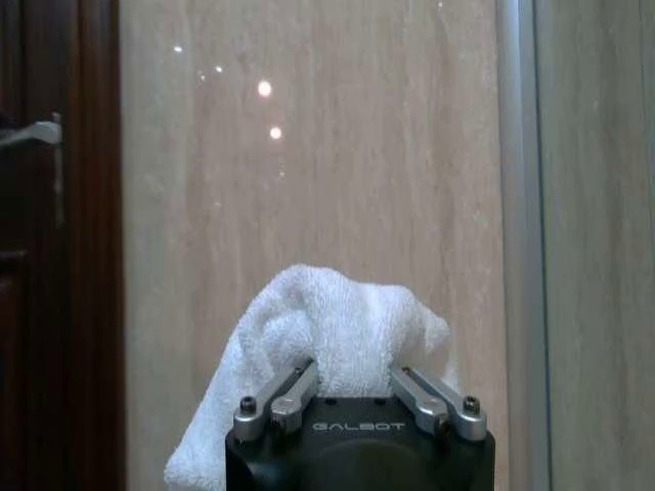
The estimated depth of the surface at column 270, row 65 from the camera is 14.6 in.
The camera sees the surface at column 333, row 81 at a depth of 14.7 in.
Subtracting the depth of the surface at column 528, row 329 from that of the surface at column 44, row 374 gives 3.0 in.
